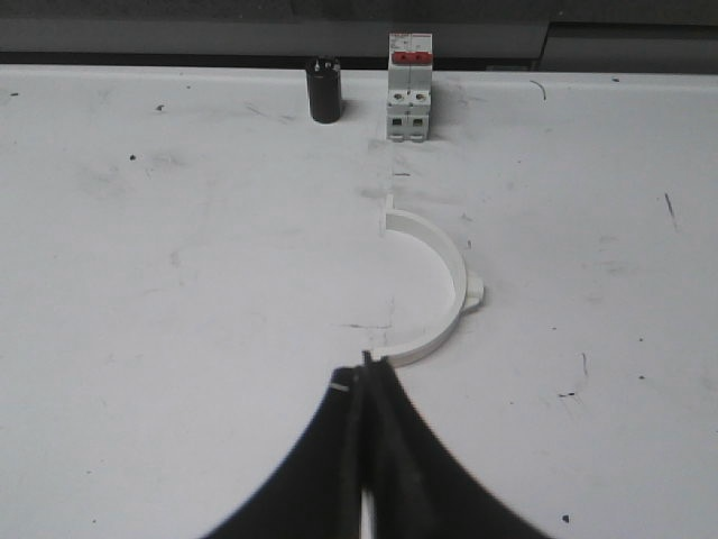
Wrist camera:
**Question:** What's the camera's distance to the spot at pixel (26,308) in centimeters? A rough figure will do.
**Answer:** Approx. 40 cm.

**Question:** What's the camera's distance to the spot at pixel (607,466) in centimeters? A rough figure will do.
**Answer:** Approx. 33 cm.

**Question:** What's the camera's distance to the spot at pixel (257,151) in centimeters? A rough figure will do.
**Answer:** Approx. 48 cm.

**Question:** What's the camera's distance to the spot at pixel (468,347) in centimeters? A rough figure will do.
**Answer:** Approx. 37 cm.

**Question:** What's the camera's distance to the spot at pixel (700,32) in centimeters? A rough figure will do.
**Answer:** Approx. 49 cm.

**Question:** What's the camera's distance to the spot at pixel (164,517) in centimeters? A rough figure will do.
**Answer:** Approx. 32 cm.

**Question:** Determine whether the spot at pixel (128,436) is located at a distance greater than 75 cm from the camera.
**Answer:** No.

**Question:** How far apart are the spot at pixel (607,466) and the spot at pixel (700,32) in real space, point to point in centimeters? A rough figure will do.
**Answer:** Approx. 39 cm.

